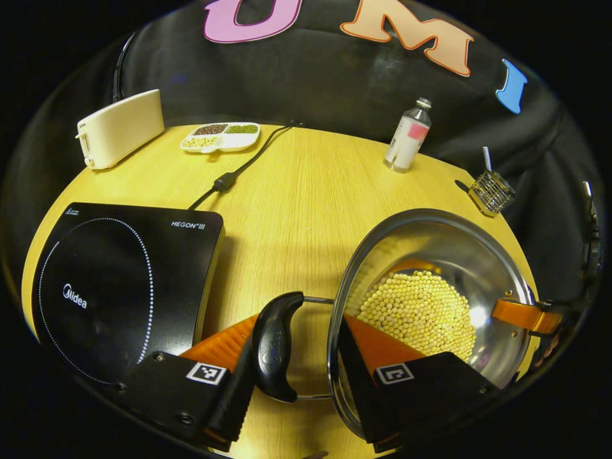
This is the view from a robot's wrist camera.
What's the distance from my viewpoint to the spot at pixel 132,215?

roughly 5.6in

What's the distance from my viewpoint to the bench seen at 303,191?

roughly 11.1in

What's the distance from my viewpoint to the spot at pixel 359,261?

roughly 5.1in

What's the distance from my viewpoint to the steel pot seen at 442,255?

roughly 7.7in

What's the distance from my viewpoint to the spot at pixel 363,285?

roughly 6.8in

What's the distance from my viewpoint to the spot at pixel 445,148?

roughly 18.2in

